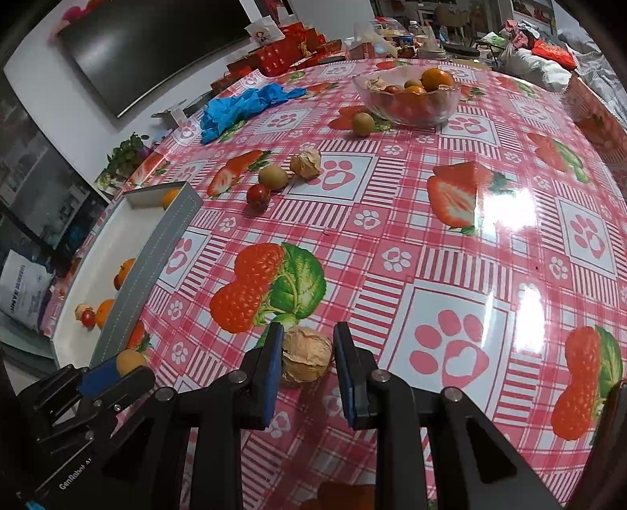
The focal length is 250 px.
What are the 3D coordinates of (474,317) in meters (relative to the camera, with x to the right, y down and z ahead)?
(0.094, 0.035, 0.116)

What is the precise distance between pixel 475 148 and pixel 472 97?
0.16 meters

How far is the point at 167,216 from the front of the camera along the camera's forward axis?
221 millimetres

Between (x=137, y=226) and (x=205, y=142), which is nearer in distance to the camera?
(x=137, y=226)

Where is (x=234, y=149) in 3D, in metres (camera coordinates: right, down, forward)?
(-0.116, -0.157, 0.323)

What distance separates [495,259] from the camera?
0.424ft

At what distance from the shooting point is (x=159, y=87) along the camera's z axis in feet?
4.45

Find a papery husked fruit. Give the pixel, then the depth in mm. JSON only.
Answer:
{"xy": [306, 354], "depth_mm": 111}

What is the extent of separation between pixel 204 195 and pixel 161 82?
6.428ft

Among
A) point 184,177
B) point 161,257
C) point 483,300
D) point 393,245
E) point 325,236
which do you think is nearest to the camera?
point 483,300

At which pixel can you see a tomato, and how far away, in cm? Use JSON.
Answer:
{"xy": [258, 194], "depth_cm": 20.6}

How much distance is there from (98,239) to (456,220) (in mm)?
478

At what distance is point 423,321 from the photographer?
0.412 ft

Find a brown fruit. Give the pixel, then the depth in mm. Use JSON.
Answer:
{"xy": [272, 177], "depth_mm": 215}

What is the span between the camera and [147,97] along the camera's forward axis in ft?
4.26

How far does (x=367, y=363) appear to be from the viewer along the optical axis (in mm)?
87

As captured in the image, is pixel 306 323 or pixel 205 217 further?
pixel 205 217

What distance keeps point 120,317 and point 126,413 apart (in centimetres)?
9.5

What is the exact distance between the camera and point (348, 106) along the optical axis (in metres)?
0.30

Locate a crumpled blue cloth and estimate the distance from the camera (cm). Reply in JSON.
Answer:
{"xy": [242, 107], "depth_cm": 36.8}

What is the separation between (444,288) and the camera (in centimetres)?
13.2
